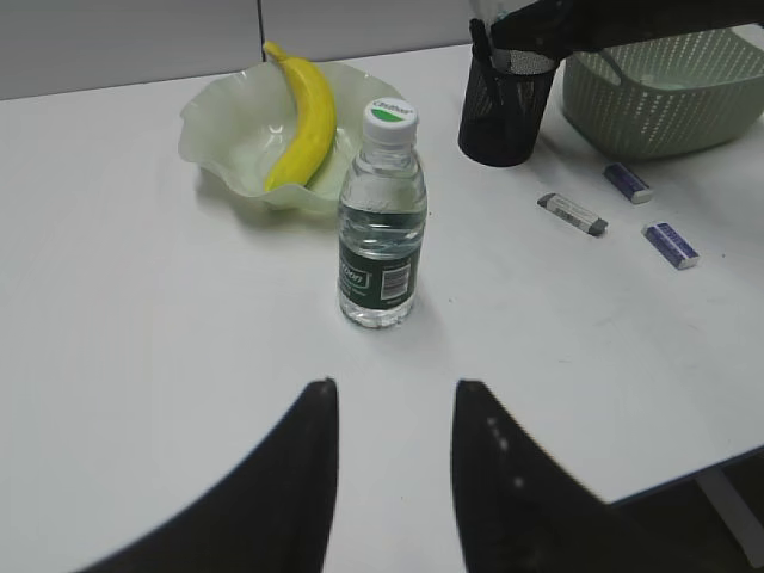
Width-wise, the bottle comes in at 2.2 in.
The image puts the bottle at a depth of 14.2 in.
